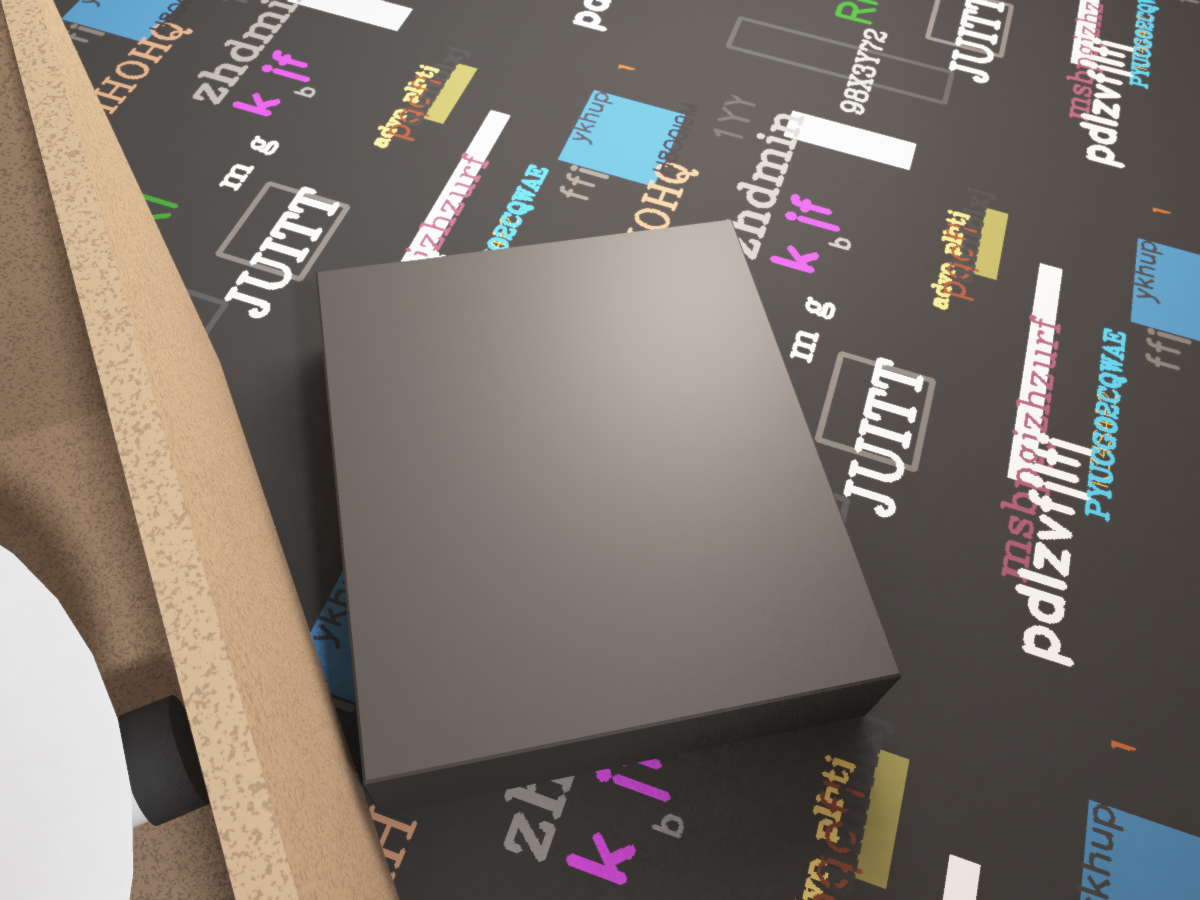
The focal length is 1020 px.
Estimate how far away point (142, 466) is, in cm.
16.0
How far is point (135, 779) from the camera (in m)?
0.25
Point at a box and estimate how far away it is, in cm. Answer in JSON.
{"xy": [581, 515], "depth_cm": 30.5}
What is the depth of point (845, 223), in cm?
42.6
